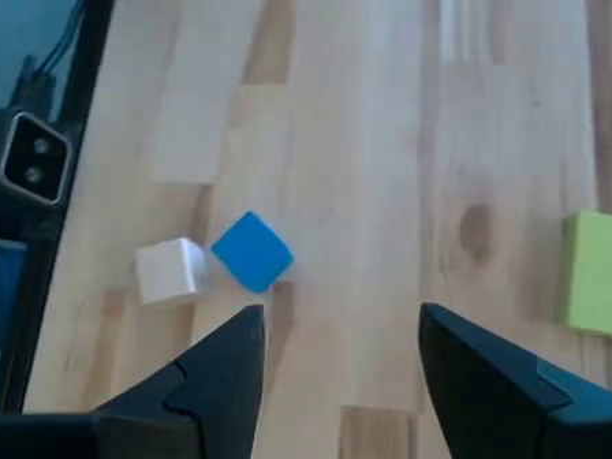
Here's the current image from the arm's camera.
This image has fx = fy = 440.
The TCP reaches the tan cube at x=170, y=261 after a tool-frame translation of 8.0 centimetres left, 3.3 centimetres down and 11.9 centimetres forward.
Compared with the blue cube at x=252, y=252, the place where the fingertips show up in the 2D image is lower.
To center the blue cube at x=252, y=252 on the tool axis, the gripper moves 3.7 centimetres left and 2.8 centimetres down.
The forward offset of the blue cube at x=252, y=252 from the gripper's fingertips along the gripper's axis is 11.9 centimetres.
